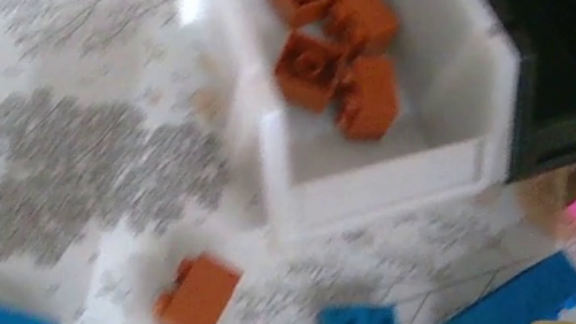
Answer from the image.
Input: Tallying items from right to left across the image, does the small reddish-brown plastic lego brick at (187, 310) get tallied before the orange brick at (367, 116)?
a: no b: yes
Output: a: no
Input: Quick one: tapping the orange brick at (367, 116) to move it farther from the small reddish-brown plastic lego brick at (187, 310). left or right side, as seen in the image?
a: right b: left
Output: b: left
Input: If the image is revealed gradually from the bottom up, which of the orange brick at (367, 116) or the small reddish-brown plastic lego brick at (187, 310) appears first?
a: the small reddish-brown plastic lego brick b: the orange brick
Output: a: the small reddish-brown plastic lego brick
